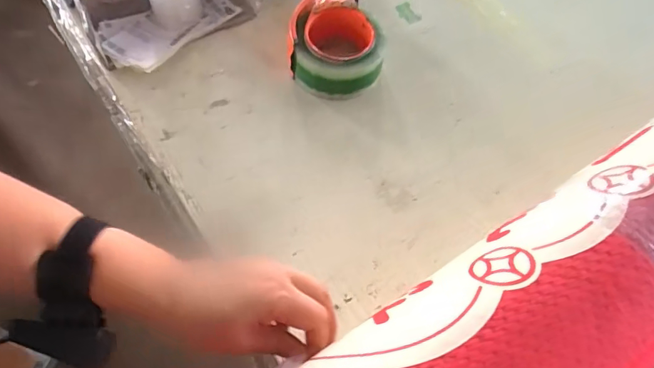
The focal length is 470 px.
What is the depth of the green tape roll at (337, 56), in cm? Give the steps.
Edge pixels: (291, 54), (382, 54)
True size ≈ 10.8 cm
Apparent size = 382 - 291 = 91 px
Depth = focal length · true size / apparent size = 470 · 10.8 / 91 = 55.8 cm
